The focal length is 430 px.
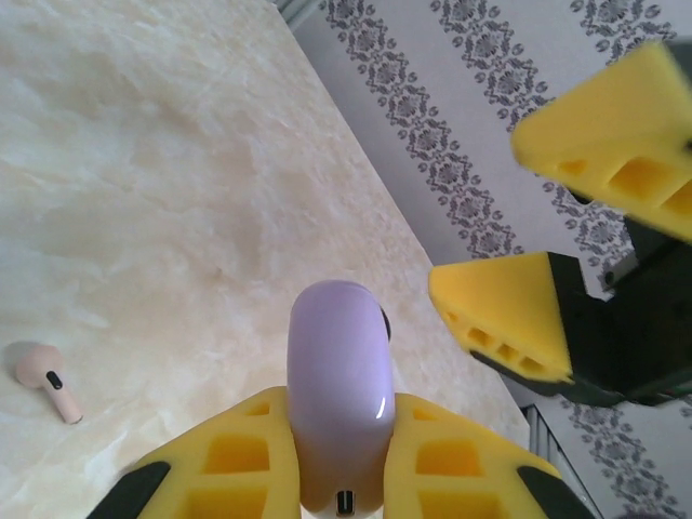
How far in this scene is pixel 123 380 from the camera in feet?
0.63

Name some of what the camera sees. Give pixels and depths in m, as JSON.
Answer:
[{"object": "purple charging case", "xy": [337, 378], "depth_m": 0.071}]

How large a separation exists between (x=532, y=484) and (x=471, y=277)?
0.12 meters

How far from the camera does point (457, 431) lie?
0.07 m

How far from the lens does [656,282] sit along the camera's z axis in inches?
6.28

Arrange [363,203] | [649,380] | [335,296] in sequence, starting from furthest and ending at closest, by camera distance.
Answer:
1. [363,203]
2. [649,380]
3. [335,296]

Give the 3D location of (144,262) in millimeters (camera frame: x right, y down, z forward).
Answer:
(-106, 0, 231)

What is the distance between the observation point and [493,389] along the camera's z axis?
1.816ft

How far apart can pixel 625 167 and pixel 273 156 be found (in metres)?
0.33

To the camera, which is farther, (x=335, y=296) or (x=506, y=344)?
(x=506, y=344)

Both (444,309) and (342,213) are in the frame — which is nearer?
(444,309)

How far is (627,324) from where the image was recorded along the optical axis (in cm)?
16.8

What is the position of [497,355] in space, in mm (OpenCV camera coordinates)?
(66, 38, 176)

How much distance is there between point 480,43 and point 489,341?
0.54 m

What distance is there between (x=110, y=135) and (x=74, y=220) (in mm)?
71

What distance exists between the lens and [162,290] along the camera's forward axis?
23.1 cm

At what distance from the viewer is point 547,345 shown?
16.6 centimetres

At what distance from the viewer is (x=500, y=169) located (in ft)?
1.97
